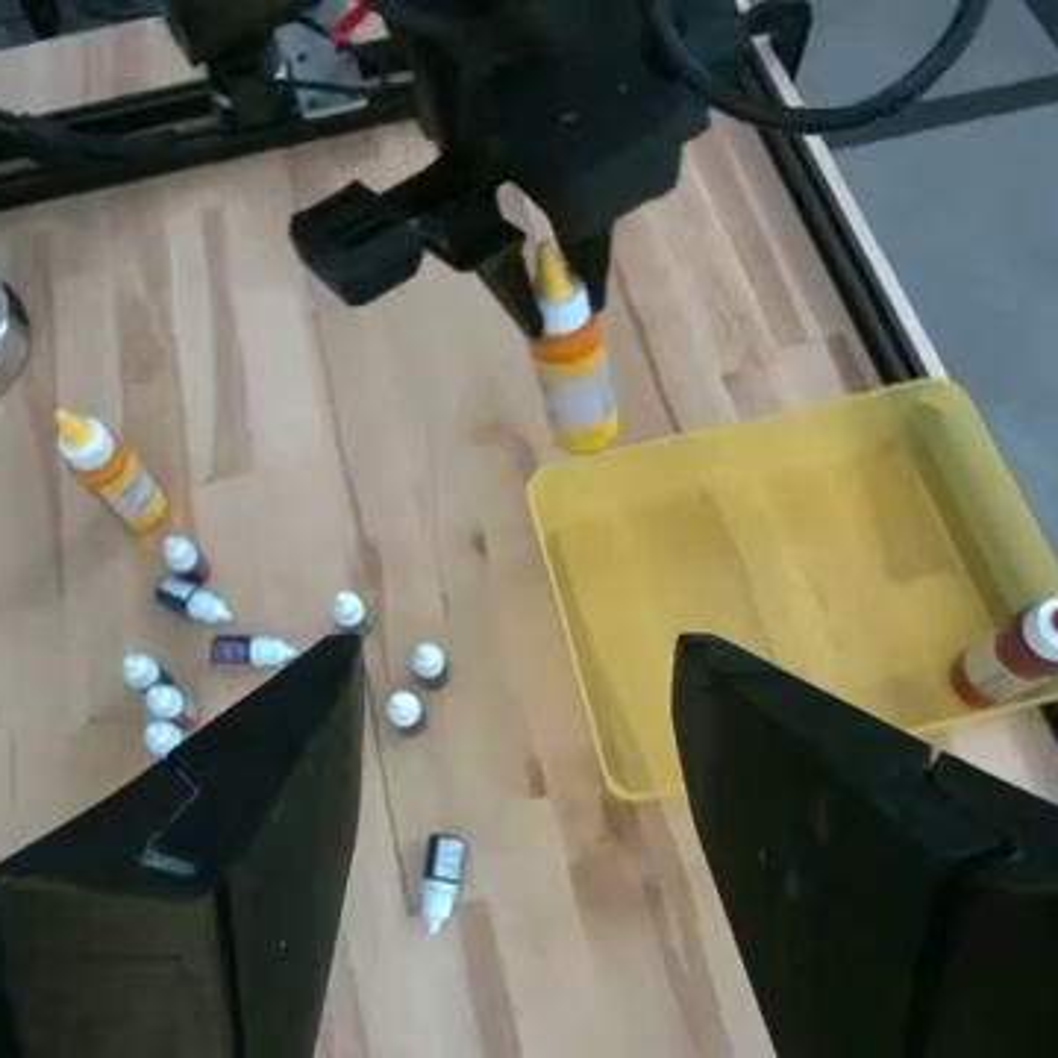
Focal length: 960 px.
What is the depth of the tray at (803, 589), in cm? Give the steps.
Physical size ≈ 26.2 cm
Edges: (564, 642), (1034, 523)
Apparent size = √((1034 − 564)² + (642 − 523)²) = 485 px
Distance = focal length × physical size / apparent size = 960 × 26.2 / 485 = 51.9 cm
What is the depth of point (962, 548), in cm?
55.8
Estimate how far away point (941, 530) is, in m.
0.567
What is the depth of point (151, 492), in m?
0.587
